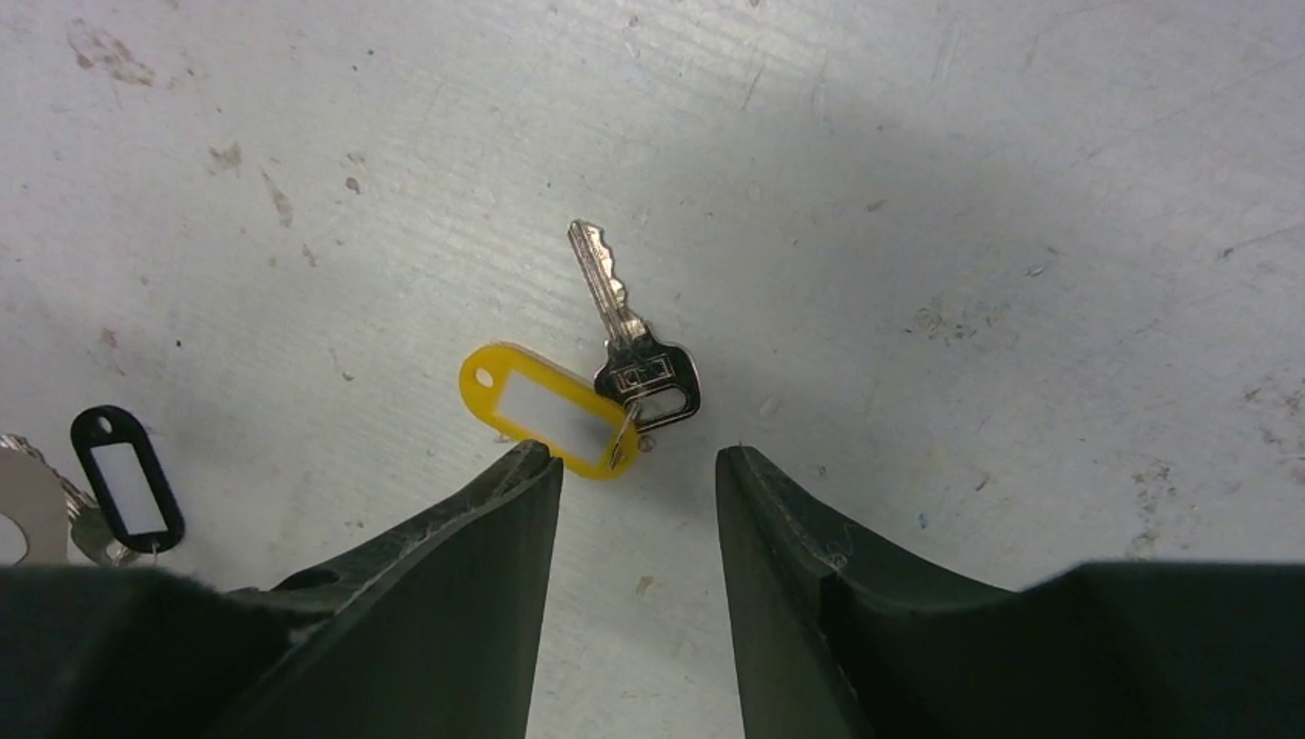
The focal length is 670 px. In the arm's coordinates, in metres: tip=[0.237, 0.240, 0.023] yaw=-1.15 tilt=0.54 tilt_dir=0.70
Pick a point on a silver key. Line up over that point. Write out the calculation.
Silver key: pixel (650, 368)
Going straight down, the gripper lands at: (647, 416)
Error right in the picture ≈ 0.001 m
Error up in the picture ≈ 0.013 m
Picture right, in the arm's axes = (cos(yaw), sin(yaw)) = (cos(-1.15), sin(-1.15)) = (0.408, -0.913)
Picture up, in the arm's axes = (-sin(yaw), cos(yaw)) = (0.913, 0.408)
Move = error right · picture right + error up · picture up = 0.001 · (0.408, -0.913) + 0.013 · (0.913, 0.408) = (0.012, 0.004) m
Target = tip + move = (0.237, 0.240) + (0.012, 0.004) = (0.249, 0.244) m
Distance to move = √(0.012² + 0.004²) = 0.013 m
Lined up before the move (within 0.02 m)? 0.013 < 0.02, so yes
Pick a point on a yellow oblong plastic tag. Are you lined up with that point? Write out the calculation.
Yellow oblong plastic tag: pixel (524, 393)
Going straight down, the gripper lands at: (647, 416)
Error right in the picture ≈ -0.031 m
Error up in the picture ≈ 0.004 m
Picture right, in the arm's axes = (cos(yaw), sin(yaw)) = (cos(-1.15), sin(-1.15)) = (0.408, -0.913)
Picture up, in the arm's axes = (-sin(yaw), cos(yaw)) = (0.913, 0.408)
Move = error right · picture right + error up · picture up = -0.031 · (0.408, -0.913) + 0.004 · (0.913, 0.408) = (-0.009, 0.030) m
Target = tip + move = (0.237, 0.240) + (-0.009, 0.030) = (0.228, 0.270) m
Distance to move = √((-0.009)² + 0.030²) = 0.031 m
Lined up (within 0.02 m)? 0.031 ≥ 0.02, so no
